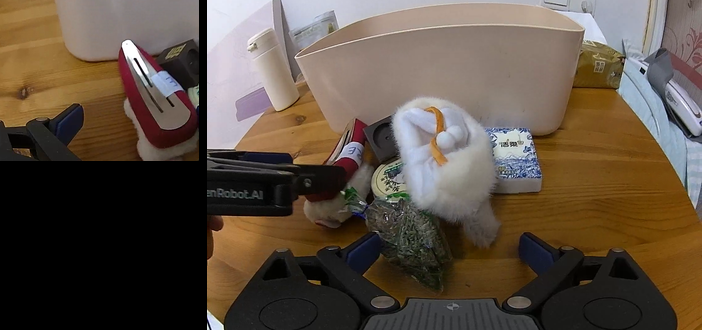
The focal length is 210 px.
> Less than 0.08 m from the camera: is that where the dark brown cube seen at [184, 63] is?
No
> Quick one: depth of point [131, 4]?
Roughly 0.159 m
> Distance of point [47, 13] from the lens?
Roughly 0.291 m
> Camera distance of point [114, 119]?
Roughly 0.192 m
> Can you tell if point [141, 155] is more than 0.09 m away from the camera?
Yes
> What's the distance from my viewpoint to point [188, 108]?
Roughly 0.135 m
